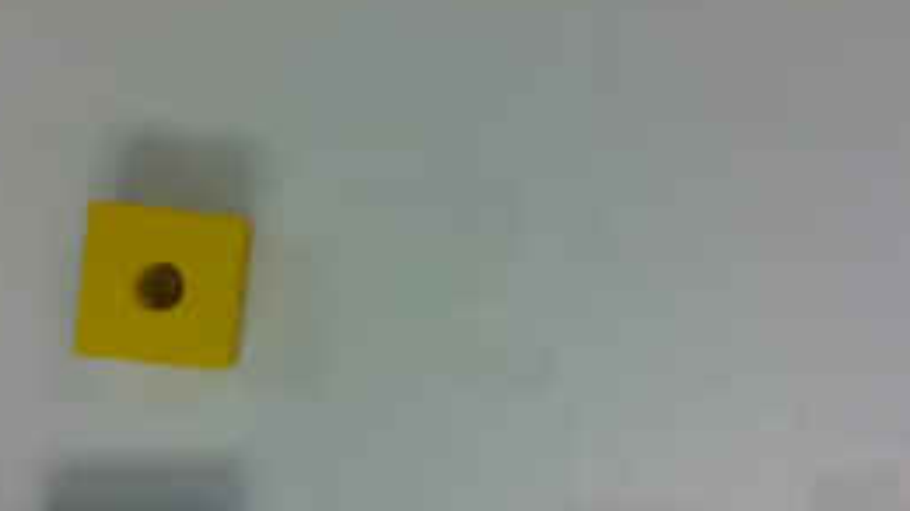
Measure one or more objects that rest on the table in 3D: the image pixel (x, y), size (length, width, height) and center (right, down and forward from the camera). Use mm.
1. yellow block: [155, 285], [52, 49, 30], [-94, 10, 348] mm

